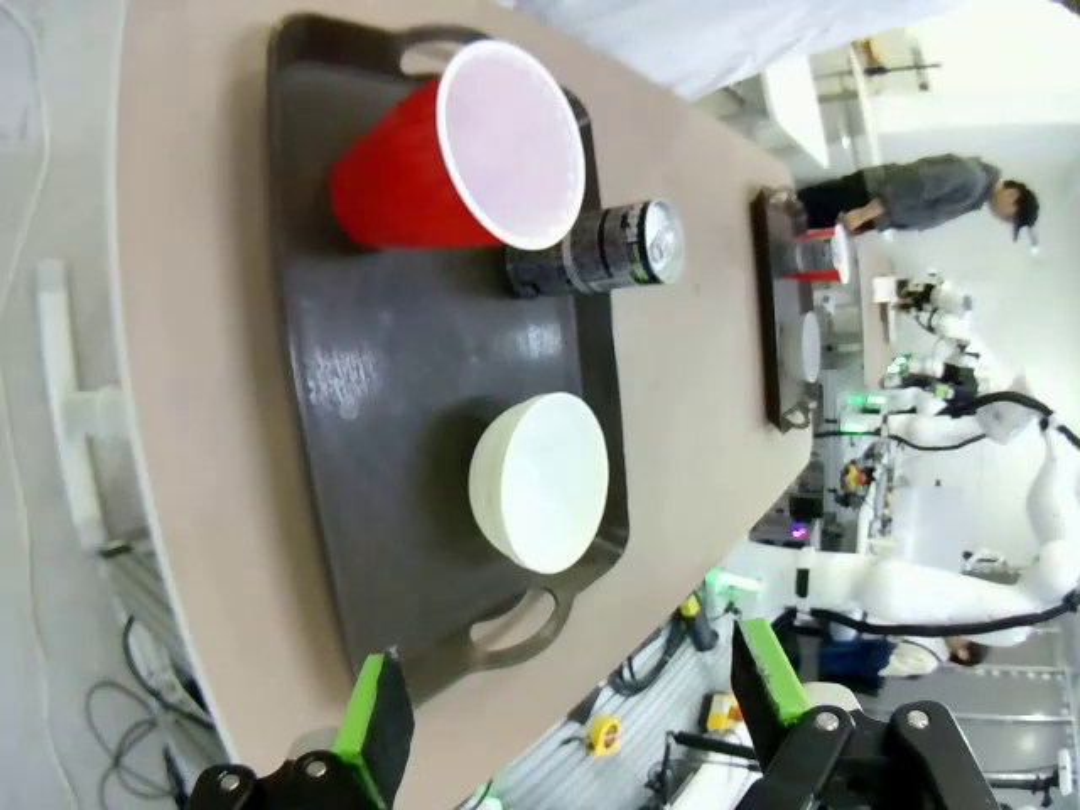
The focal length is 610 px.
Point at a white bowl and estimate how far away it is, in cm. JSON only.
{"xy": [540, 481], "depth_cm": 36.6}
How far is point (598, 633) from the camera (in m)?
0.532
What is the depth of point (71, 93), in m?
0.631
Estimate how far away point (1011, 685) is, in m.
2.829
